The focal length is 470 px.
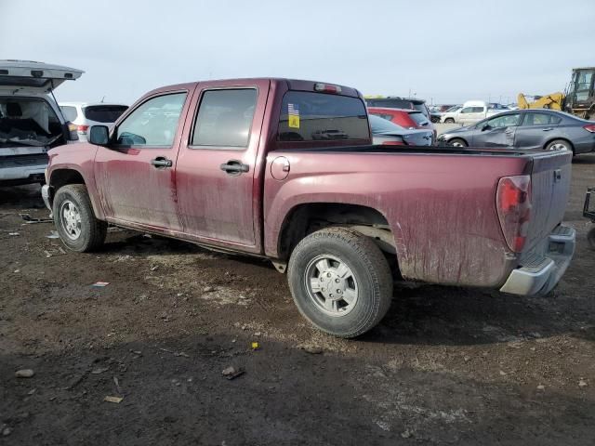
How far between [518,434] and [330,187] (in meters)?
1.84

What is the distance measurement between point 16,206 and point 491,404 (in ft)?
26.9

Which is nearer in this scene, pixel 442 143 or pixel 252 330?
pixel 252 330

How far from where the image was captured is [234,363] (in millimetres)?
3141

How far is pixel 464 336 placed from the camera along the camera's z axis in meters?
3.56

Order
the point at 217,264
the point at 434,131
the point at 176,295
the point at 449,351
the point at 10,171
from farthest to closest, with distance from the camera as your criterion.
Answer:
1. the point at 434,131
2. the point at 10,171
3. the point at 217,264
4. the point at 176,295
5. the point at 449,351

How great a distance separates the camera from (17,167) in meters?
7.57

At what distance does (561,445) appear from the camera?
237 centimetres

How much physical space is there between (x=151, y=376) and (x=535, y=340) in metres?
2.76

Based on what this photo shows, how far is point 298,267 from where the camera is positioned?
3525 mm

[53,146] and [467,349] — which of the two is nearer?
[467,349]

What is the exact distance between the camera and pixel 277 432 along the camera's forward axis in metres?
2.46

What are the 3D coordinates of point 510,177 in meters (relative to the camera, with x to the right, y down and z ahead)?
(1.22, -0.26, 2.66)

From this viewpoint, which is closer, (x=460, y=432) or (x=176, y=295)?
(x=460, y=432)

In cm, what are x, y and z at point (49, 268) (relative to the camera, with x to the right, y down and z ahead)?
(-263, 48, 496)

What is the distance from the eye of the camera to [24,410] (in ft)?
8.59

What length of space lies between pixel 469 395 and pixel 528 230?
105 centimetres

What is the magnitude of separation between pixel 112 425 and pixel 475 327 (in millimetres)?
2708

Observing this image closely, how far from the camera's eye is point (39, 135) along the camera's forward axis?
9000mm

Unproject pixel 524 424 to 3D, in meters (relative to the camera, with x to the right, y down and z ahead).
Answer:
(1.24, 1.09, 2.54)

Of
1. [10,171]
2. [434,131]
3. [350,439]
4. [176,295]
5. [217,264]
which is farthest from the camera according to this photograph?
[434,131]

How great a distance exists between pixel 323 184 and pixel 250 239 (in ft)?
2.88

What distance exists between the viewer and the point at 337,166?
128 inches
